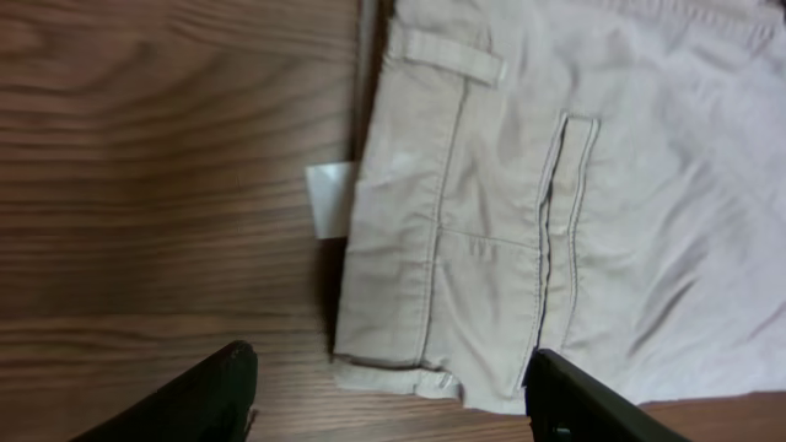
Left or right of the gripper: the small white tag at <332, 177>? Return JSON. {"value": "left"}
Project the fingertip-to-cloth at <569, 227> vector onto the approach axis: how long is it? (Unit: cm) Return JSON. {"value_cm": 10.5}
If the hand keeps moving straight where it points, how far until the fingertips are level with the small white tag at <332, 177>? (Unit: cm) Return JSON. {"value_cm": 11.6}
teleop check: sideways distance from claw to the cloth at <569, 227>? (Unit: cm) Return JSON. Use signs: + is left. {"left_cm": -8.7}
